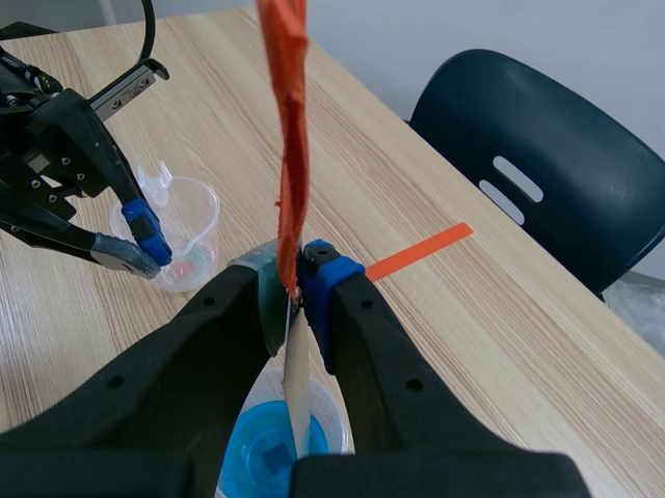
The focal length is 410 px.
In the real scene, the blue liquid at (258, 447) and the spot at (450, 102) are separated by 602 mm, point to point.
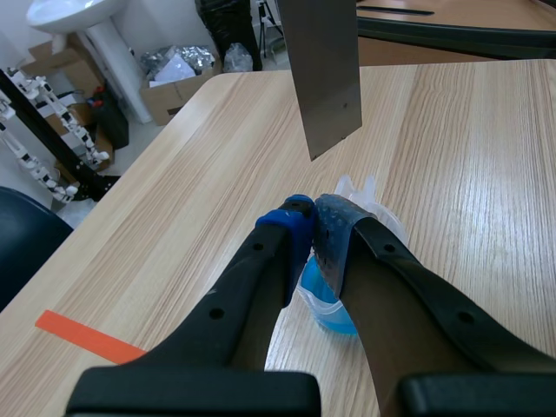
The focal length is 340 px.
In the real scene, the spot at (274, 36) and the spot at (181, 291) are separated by 2564 mm, point to point.
